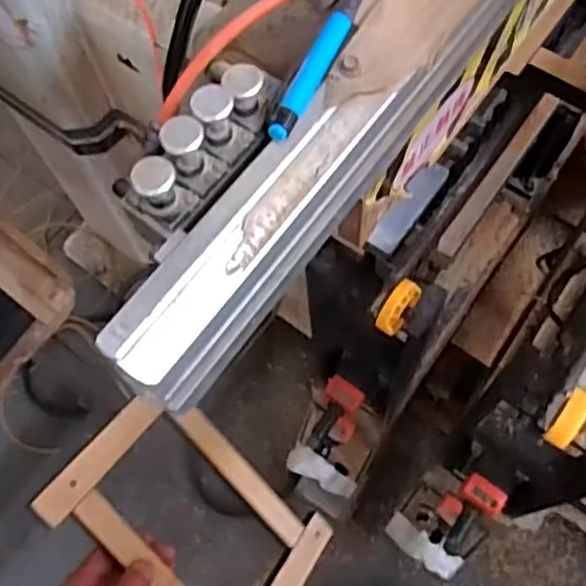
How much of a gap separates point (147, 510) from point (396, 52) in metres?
1.382

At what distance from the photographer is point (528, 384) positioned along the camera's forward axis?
2.059 feet

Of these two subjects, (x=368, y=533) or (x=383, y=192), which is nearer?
(x=383, y=192)

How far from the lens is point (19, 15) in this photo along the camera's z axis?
86.4 centimetres

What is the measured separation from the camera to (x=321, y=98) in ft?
1.120

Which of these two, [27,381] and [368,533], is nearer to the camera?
[368,533]

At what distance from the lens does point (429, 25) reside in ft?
1.159

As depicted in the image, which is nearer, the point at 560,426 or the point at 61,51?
the point at 560,426

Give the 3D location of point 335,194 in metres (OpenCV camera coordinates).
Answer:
(0.023, -0.054, 0.368)

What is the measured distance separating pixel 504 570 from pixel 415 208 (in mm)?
1130

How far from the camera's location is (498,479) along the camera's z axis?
2.987 feet

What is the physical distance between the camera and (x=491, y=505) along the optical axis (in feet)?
2.976

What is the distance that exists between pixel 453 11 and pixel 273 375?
51.12 inches

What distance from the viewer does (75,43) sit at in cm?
95.6

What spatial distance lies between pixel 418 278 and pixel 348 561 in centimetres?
104.7

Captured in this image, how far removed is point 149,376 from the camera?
305 millimetres

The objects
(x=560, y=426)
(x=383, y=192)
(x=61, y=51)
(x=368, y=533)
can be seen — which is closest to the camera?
(x=383, y=192)

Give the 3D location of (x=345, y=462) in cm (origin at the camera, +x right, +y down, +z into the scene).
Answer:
(10.2, 31.4, 135.4)

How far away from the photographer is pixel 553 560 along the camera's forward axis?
58.08 inches

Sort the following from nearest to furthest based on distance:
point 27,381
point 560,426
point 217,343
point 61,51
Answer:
point 217,343, point 560,426, point 61,51, point 27,381

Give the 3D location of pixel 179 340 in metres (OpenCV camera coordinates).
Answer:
(-0.050, 0.020, 0.312)

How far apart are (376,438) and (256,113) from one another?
2.831 ft

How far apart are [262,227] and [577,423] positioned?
1.107 ft
